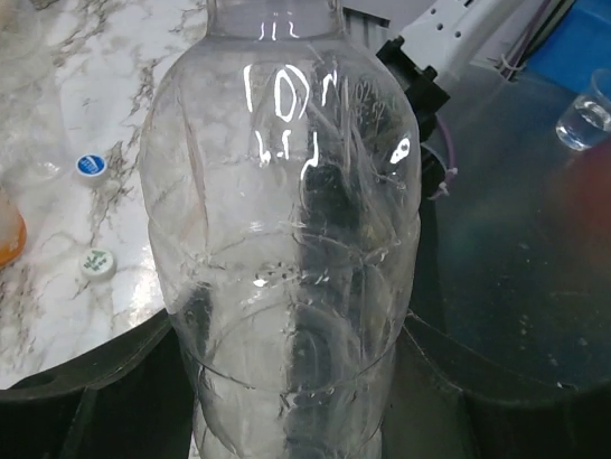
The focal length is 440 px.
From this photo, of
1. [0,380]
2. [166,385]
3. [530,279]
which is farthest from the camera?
[530,279]

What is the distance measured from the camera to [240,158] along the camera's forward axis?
0.07 meters

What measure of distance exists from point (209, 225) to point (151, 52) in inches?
22.45

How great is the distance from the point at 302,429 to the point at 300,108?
0.06m

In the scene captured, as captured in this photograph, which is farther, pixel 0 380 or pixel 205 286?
pixel 0 380

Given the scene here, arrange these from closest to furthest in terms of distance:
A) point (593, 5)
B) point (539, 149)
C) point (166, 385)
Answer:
point (166, 385) → point (539, 149) → point (593, 5)

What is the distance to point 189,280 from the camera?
78 mm

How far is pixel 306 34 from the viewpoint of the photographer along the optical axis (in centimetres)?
7.1

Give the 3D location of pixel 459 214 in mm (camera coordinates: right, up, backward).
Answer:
(191, 19, -544)

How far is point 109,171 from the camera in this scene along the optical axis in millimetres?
454

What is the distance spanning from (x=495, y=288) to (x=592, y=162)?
33.5 cm

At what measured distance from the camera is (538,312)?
0.49 meters

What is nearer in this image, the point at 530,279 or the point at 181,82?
the point at 181,82

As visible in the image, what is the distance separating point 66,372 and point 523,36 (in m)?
0.81

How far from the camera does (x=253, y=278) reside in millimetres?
72

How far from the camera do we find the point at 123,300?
1.271 feet

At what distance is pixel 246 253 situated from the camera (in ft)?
0.23

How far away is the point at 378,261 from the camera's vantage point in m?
0.08

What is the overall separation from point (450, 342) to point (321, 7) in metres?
0.07

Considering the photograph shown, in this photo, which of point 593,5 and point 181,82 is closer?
point 181,82

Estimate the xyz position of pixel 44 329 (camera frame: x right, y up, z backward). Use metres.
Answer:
(-0.216, -0.083, -0.358)

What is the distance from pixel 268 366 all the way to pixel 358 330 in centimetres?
1.7

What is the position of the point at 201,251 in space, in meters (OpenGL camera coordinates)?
(-0.018, -0.004, -0.074)
